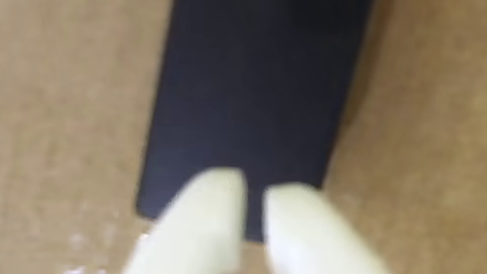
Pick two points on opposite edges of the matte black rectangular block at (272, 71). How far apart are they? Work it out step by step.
Real span ≈ 1.8 cm
Edge pixels: (164, 48), (348, 88)
Apparent span = √((348 − 164)² + (88 − 48)²) = 188 px
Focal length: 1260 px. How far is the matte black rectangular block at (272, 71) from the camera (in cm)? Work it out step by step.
Distance from the camera = focal length × real span ÷ apparent span = 1260 × 1.8 ÷ 188 = 12.1 cm
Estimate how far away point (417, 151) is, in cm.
14.8
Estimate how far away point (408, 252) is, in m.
0.153
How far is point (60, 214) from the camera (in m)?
0.150
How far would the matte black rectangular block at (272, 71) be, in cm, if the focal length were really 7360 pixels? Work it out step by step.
Distance from the camera = focal length × real span ÷ apparent span = 7360 × 1.8 ÷ 188 = 70.5 cm
